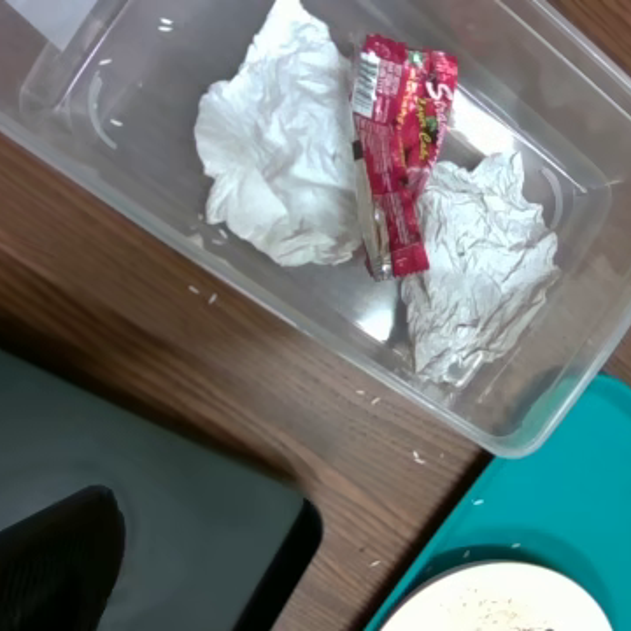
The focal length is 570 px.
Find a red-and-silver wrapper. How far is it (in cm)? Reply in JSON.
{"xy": [398, 149], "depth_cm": 32.6}
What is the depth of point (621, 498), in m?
0.41
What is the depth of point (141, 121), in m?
0.33
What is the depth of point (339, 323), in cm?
35.7
